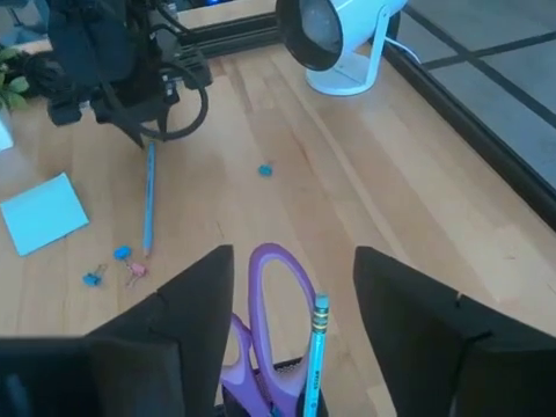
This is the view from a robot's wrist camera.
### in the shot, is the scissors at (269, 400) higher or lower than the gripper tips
In the shot, the scissors at (269, 400) appears lower than the gripper tips.

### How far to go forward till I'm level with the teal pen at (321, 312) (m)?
I'd say 0.068 metres.

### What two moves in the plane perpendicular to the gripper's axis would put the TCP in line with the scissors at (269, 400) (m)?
The in-plane displacement from the gripper axis to the scissors at (269, 400) amounts to 0.006 metres to the left and 0.117 metres down.

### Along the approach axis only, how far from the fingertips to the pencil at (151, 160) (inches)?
That'd be 14.5 inches.

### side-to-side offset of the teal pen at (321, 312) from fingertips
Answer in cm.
For the teal pen at (321, 312): 2.1 centimetres to the right.

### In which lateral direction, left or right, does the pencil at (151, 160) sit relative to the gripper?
From what I can see, left.

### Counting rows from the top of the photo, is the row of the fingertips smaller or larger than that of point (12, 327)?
The row number is smaller for the fingertips.

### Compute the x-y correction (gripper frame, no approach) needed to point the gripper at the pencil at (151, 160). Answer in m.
The sideways and vertical offset from the gripper's axis to the pencil at (151, 160) is 0.149 metres to the left and 0.055 metres down.

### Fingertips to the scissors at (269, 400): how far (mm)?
About 132 millimetres from the scissors at (269, 400).

